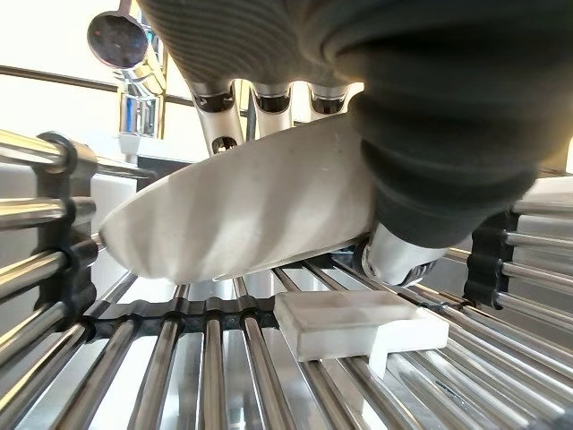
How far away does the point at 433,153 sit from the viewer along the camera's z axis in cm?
5.4

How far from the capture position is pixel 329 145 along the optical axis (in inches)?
3.64

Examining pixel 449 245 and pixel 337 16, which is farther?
pixel 449 245

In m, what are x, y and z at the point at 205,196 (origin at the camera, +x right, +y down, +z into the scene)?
(-0.030, -0.012, 0.094)

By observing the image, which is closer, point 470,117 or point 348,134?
point 470,117

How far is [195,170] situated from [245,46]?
40mm

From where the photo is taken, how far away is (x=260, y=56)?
7.6cm

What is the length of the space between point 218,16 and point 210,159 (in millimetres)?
40

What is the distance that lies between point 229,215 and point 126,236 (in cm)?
3.8

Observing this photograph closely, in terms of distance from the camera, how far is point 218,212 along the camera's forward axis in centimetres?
9.5

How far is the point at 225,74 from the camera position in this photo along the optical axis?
0.286 ft

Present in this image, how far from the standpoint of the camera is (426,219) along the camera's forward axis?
2.97 inches

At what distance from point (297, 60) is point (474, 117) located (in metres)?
0.05

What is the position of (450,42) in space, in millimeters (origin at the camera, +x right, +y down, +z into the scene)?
(24, -29, 43)

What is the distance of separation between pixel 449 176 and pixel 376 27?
3.1cm

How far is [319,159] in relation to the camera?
9.3cm

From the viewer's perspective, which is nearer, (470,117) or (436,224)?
(470,117)

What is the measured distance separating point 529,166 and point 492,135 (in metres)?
0.01

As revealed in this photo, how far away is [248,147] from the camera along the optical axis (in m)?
0.09

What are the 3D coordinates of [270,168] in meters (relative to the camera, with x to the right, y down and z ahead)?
(-0.007, -0.021, 0.093)

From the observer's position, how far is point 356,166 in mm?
94
